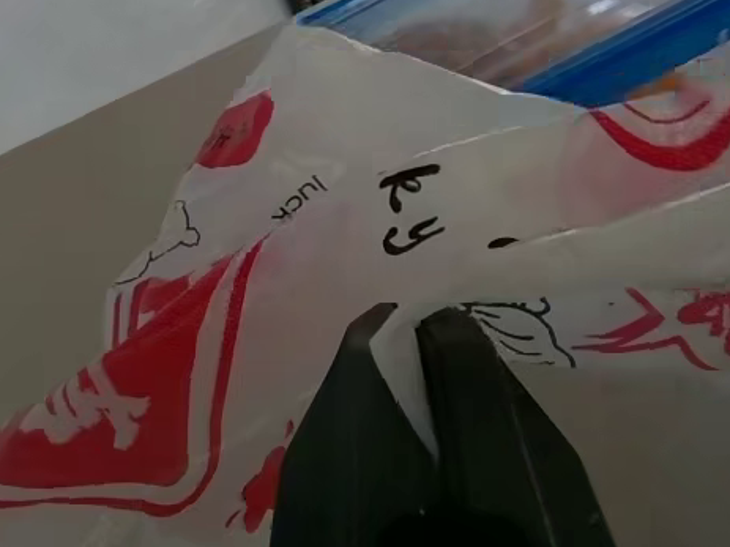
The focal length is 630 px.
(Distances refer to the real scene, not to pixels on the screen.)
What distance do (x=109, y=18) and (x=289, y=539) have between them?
0.686m

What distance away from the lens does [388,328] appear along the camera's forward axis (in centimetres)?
7.6

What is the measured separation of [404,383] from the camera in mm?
71

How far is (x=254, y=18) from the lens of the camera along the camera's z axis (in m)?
0.690

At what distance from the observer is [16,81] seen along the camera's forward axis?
0.622 m

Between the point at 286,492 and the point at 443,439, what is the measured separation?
0.057 feet

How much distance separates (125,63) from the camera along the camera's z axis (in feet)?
2.152

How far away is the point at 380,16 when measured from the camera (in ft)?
1.088

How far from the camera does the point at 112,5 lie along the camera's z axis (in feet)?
2.040

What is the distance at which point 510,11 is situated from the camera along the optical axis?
0.294 metres

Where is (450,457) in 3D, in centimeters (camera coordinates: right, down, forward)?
(0.9, 1.9, 6.3)

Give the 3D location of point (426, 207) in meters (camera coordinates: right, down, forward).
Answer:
(0.010, -0.011, 0.101)

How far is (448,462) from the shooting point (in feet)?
0.207

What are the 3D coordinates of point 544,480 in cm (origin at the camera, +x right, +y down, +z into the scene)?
(1.8, 2.1, 6.2)

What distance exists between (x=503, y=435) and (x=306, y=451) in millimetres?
21
